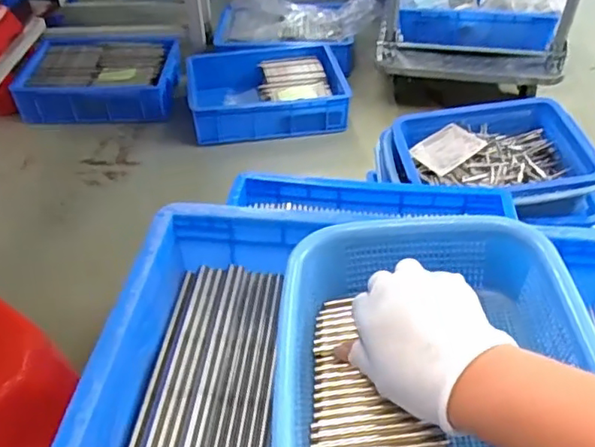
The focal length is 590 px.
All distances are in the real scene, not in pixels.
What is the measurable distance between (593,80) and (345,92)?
73.2cm

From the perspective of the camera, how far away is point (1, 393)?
43.5 cm

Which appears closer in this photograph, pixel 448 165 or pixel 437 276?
pixel 437 276

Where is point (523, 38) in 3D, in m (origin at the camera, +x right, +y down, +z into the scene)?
(0.567, -0.463, 1.470)

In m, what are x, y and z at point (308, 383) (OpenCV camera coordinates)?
(0.008, 0.118, 0.434)

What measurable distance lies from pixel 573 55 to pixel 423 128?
0.943 meters

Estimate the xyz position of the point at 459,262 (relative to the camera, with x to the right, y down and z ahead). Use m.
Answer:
(0.139, 0.033, 0.504)

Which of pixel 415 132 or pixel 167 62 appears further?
pixel 167 62

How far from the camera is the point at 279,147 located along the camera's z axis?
1.579m

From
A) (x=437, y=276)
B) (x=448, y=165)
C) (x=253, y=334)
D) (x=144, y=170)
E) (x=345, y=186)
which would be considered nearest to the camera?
(x=437, y=276)

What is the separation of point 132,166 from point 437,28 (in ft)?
2.742

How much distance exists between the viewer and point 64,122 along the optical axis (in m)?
1.577

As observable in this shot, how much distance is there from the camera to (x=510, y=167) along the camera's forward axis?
999mm

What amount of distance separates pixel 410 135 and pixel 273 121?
0.466 m

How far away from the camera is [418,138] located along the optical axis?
1.084m

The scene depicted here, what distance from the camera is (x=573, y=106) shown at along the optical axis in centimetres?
162.7

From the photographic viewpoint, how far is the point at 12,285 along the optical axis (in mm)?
1475

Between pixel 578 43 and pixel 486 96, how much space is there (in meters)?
0.346

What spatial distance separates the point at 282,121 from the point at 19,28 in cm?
81.8

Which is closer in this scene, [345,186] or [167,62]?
[345,186]

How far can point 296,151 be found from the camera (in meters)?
1.563

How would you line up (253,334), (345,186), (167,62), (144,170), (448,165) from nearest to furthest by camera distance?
1. (253,334)
2. (345,186)
3. (448,165)
4. (144,170)
5. (167,62)

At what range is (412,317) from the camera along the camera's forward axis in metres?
0.398
